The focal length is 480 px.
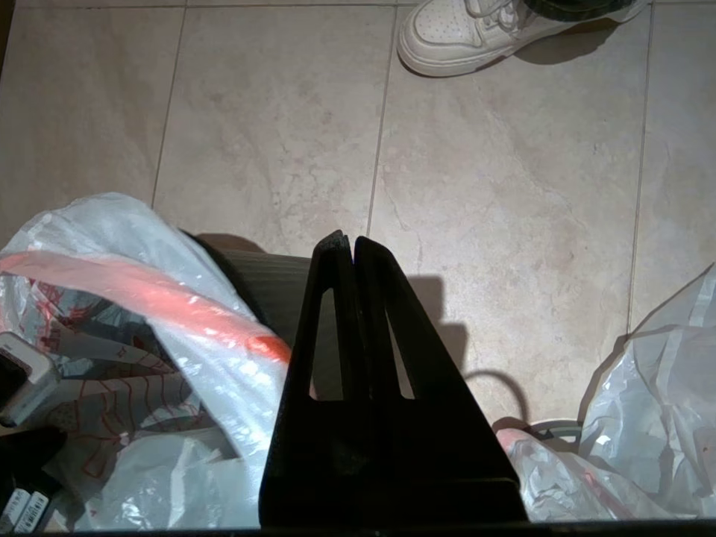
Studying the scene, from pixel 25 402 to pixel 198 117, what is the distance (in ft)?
1.687

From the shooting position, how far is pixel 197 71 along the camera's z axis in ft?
2.138

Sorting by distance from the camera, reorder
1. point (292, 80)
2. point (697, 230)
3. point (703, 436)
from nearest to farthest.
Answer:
point (703, 436) → point (697, 230) → point (292, 80)

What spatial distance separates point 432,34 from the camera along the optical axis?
1.810 feet

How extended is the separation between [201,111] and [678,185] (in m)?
0.593

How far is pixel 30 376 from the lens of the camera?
21.9 cm

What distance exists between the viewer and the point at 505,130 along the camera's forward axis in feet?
1.936

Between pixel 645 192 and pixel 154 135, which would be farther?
pixel 154 135

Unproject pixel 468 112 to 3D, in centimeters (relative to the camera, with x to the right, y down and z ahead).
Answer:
(13.3, -19.1, 59.7)

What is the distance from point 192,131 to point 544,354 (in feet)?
1.754

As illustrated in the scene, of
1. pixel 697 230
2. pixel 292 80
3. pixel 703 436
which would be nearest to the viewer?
pixel 703 436

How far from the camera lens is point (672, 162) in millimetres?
565

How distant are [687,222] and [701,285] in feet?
0.236

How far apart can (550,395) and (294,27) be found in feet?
1.842

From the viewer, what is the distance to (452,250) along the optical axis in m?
0.589

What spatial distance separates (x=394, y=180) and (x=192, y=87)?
0.313 metres

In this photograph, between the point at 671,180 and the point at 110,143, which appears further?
the point at 110,143

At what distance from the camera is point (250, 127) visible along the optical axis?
635 mm

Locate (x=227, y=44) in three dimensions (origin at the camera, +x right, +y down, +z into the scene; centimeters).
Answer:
(-18.1, -31.0, 64.8)

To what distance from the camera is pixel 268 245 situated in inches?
24.41

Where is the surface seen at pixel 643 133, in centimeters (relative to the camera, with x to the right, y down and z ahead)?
(32.3, -15.3, 57.1)

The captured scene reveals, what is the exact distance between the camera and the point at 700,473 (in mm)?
417

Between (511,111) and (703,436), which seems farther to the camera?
(511,111)
